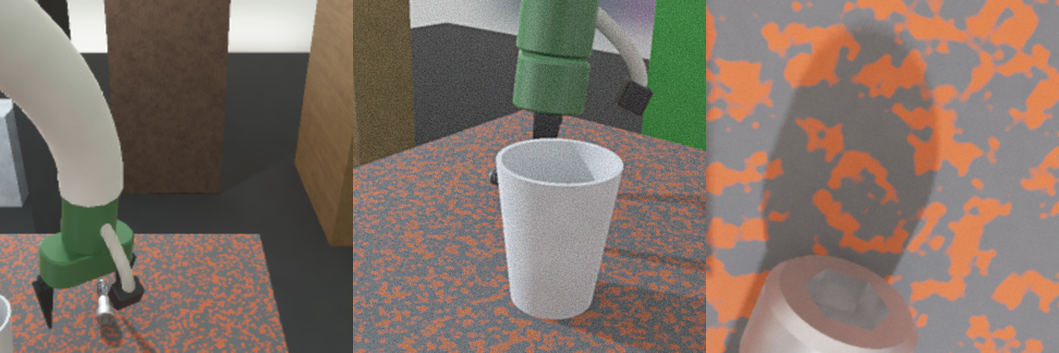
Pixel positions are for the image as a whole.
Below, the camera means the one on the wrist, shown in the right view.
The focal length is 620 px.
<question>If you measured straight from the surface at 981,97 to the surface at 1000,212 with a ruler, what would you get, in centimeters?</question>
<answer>approx 2.1 centimeters</answer>
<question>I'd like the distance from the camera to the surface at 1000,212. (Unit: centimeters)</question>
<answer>Somewhere near 10.4 centimeters.</answer>
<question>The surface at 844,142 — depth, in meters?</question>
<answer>0.097 meters from the camera.</answer>
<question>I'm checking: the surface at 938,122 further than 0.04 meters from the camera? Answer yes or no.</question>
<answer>Yes.</answer>
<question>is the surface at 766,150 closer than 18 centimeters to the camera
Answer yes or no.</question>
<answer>Yes.</answer>
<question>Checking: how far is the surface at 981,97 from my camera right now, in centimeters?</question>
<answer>I'd estimate 9.6 centimeters.</answer>
